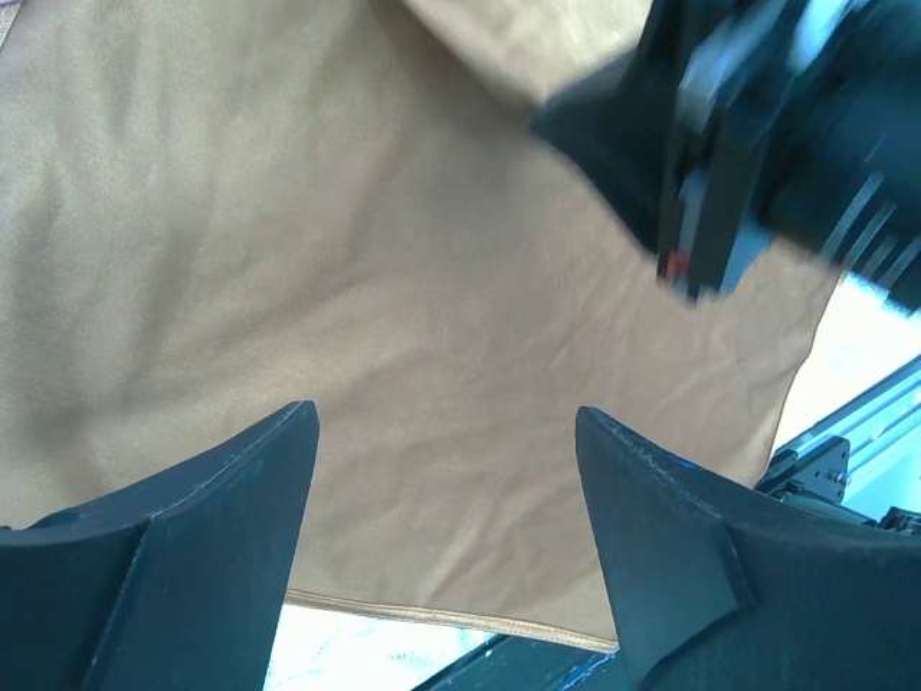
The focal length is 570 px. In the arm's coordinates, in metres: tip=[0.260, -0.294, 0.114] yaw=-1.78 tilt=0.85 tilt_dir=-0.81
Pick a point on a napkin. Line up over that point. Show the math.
Napkin: at (360, 259)
Spot straight below the gripper: (320, 353)
Gap right in the picture ≈ 0.018 m
Gap up in the picture ≈ 0.037 m
Picture right, in the arm's axes = (cos(yaw), sin(yaw)) = (cos(-1.78), sin(-1.78)) = (-0.208, -0.978)
Picture up, in the arm's axes = (-sin(yaw), cos(yaw)) = (0.978, -0.208)
Move = gap right × picture right + gap up × picture up = 0.018 × (-0.208, -0.978) + 0.037 × (0.978, -0.208) = (0.032, -0.025) m
New position = tip + move = (0.260, -0.294) + (0.032, -0.025) = (0.292, -0.319) m
Length of the move = √(0.032² + (-0.025)²) = 0.041 m
Already lined up (within 0.02 m)? 0.041 ≥ 0.02, so no
